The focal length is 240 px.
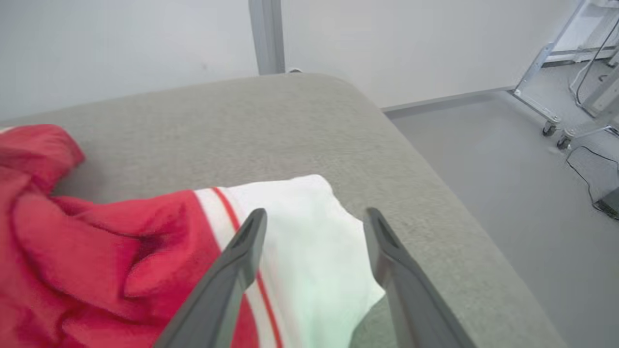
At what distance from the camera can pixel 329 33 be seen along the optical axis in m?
0.525

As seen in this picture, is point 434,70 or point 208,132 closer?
point 208,132

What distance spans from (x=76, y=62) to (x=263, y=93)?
1.058 ft

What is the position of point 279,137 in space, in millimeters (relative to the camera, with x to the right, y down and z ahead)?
(-31, -39, 262)

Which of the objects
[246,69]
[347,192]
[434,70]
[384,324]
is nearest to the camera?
[384,324]

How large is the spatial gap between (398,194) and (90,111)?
386 mm

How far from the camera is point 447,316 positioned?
5.8 centimetres

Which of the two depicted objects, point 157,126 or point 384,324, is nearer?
point 384,324

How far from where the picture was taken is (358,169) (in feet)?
0.779

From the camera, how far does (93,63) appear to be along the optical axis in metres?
0.373

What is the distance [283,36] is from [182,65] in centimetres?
20.8

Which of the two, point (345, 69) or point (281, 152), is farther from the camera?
point (345, 69)

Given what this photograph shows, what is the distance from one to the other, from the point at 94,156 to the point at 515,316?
39.8cm

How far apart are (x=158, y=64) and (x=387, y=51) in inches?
20.57

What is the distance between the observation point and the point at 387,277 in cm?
7.6

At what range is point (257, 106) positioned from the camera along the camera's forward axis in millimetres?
299

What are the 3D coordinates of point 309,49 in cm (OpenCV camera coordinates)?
(0.2, -27.9, 53.1)

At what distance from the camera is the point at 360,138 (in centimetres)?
27.0

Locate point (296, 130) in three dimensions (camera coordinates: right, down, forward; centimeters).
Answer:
(-1.4, -4.9, 27.2)

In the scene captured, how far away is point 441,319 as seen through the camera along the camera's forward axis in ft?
0.190

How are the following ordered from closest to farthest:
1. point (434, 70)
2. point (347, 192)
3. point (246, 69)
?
1. point (347, 192)
2. point (246, 69)
3. point (434, 70)

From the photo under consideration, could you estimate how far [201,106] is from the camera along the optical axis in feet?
0.973

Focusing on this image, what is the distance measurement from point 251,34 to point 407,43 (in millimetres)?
414
